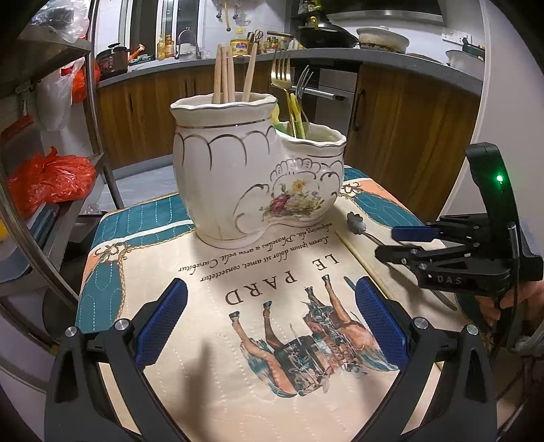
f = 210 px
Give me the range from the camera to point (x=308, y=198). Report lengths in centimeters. Its depth is about 19.4 centimeters.
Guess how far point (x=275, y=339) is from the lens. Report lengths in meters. It's about 0.133 meters away.
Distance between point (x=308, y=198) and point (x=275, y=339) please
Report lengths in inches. I'd say 5.0 inches.
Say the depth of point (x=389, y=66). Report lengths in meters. 0.386 meters.
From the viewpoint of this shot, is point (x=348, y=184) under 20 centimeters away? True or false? False.
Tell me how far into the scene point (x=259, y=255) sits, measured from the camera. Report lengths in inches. The camera is 7.7 inches from point (x=259, y=255).
